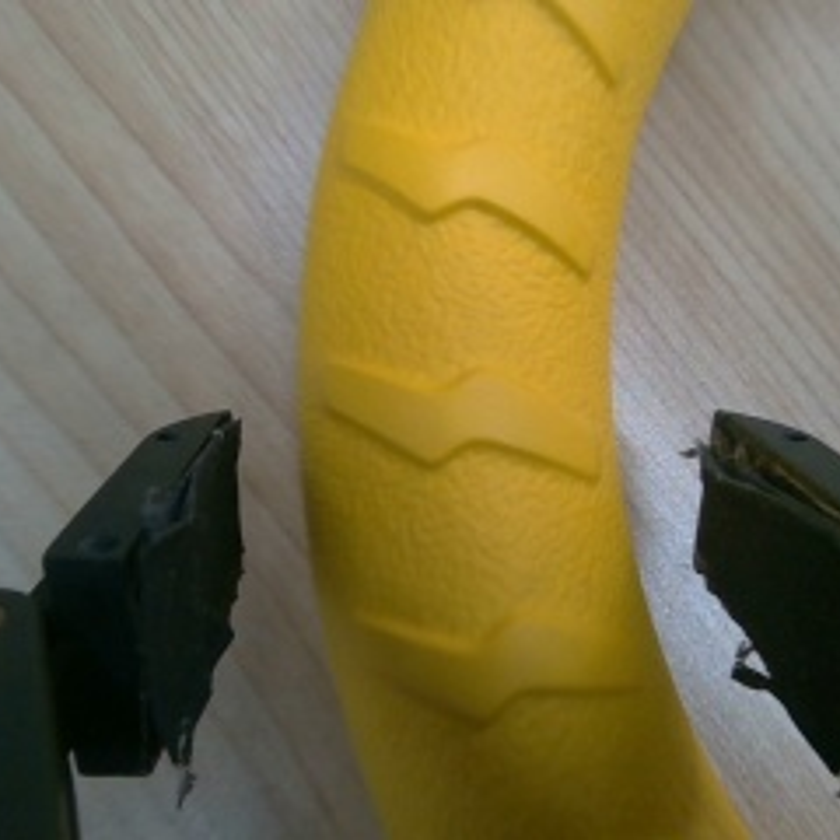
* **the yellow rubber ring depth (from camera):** 8 centimetres.
